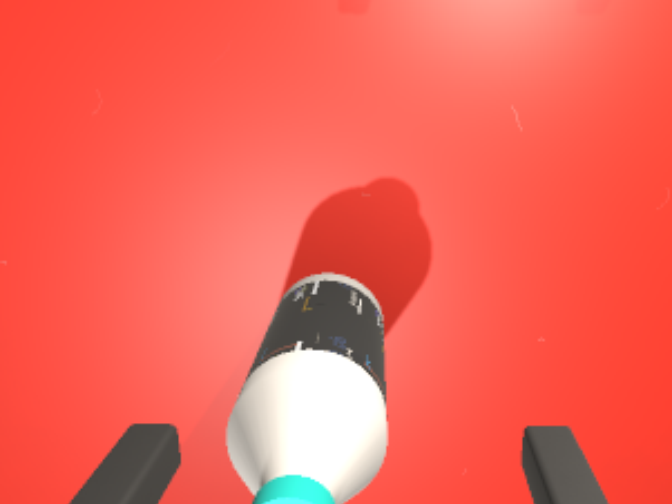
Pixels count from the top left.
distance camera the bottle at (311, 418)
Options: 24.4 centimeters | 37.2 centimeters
24.4 centimeters

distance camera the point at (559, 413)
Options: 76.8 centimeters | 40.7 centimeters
40.7 centimeters

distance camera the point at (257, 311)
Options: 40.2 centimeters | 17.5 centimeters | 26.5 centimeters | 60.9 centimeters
40.2 centimeters

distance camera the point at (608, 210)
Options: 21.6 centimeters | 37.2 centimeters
37.2 centimeters

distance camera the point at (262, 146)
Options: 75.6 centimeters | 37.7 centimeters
37.7 centimeters

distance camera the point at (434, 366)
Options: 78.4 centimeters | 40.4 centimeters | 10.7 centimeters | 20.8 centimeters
40.4 centimeters

